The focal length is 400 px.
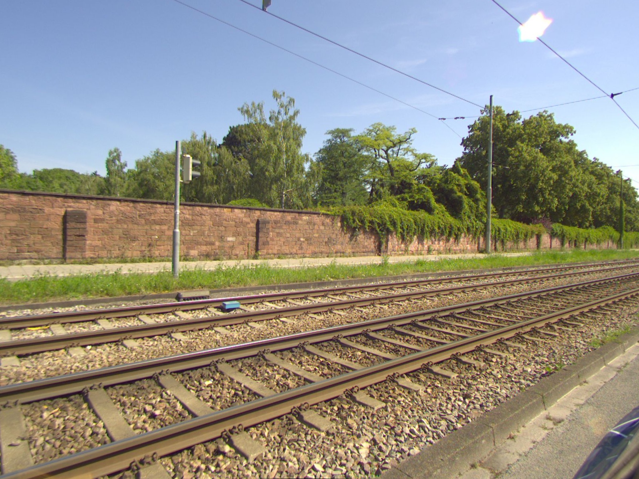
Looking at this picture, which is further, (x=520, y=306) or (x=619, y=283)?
(x=619, y=283)

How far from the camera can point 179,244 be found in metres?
14.2

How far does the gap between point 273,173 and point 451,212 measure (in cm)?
1577

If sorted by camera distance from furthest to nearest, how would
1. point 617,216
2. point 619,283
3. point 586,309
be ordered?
point 617,216 → point 619,283 → point 586,309

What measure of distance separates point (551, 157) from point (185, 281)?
176ft

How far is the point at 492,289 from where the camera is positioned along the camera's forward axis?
11.8 meters

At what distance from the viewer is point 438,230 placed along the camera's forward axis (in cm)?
2569

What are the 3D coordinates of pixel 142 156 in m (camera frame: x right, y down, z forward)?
(-27.08, -12.27, 59.57)

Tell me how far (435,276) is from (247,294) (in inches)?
311

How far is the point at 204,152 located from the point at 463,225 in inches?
1145

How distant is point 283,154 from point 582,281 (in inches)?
970

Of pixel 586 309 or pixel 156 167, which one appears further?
pixel 156 167

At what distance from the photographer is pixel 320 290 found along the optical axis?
974 cm

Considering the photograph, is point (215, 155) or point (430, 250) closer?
point (430, 250)

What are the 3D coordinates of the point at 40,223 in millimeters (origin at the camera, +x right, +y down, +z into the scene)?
(-8215, -462, 11341)

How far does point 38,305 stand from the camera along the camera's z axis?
6551 millimetres

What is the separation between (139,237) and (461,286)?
10717 mm

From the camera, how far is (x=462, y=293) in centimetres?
1081

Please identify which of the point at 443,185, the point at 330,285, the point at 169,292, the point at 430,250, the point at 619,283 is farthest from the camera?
the point at 443,185

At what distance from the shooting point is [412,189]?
85.7ft

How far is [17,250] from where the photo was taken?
11.0 meters

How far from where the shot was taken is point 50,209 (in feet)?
37.8

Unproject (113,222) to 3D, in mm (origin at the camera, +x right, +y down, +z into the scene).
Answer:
(-6730, -542, 12700)
